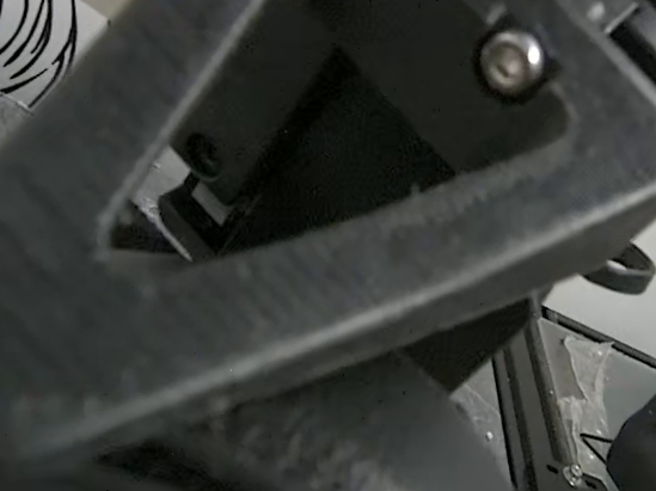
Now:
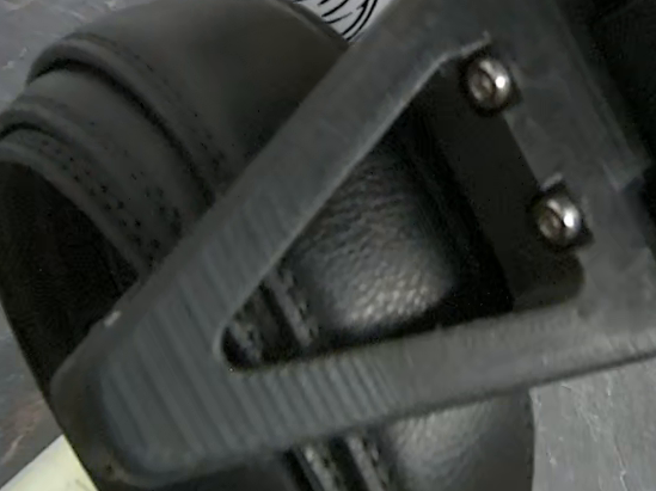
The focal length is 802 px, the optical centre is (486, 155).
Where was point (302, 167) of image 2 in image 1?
moved
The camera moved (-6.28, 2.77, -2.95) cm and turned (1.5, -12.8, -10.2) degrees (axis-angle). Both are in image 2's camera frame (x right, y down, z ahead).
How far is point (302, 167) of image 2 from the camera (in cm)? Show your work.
In image 1: it moved, so can't triangulate
Depth by eye ~ 9.3 cm
